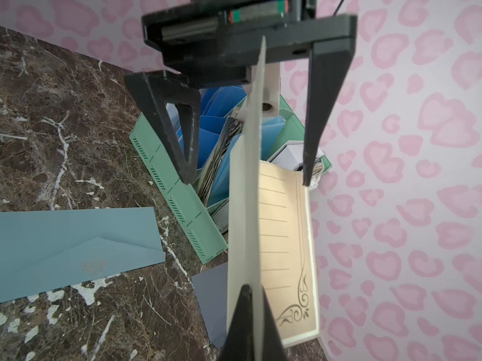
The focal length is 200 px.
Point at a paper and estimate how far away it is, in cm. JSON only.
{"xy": [40, 251], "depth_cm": 27.9}
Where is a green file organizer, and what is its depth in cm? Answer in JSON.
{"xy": [187, 207], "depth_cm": 42.3}
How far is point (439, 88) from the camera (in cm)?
42.0
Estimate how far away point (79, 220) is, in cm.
32.7
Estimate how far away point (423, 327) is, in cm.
45.6
